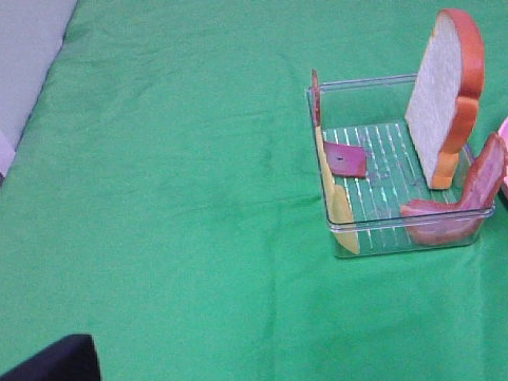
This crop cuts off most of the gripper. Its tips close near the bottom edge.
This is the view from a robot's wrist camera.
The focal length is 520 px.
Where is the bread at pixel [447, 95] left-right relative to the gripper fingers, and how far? 12.1 centimeters right
